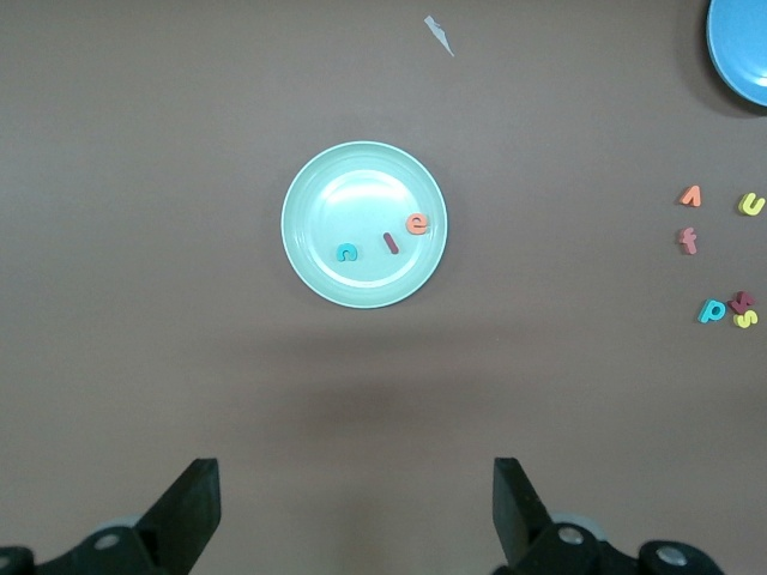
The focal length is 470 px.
The plate at pixel (x=350, y=242) — how far ahead of the fingertips along the approach axis? Report lengths in centimeters.
About 41.9 cm.
For alignment with the plate at pixel (x=350, y=242), what lateral step should the arm take? Report lengths in centimeters.
Should be 3.6 cm to the left.
up/down in my cam frame to face the plate at pixel (x=350, y=242)
Up, in the image.
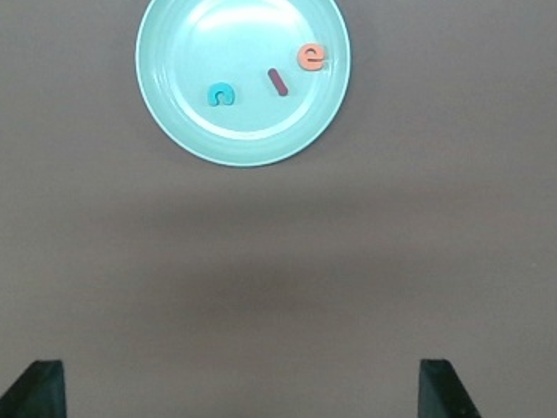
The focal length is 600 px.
The plate at pixel (x=231, y=85) — how far ahead of the fingertips along the approach axis? Report lengths in centimeters.
About 41.8 cm.
For alignment with the plate at pixel (x=231, y=85), what lateral step should the arm take? Report lengths in centimeters.
Should be 3.9 cm to the left.
up/down in my cam frame to face the plate at pixel (x=231, y=85)
Up, in the image.
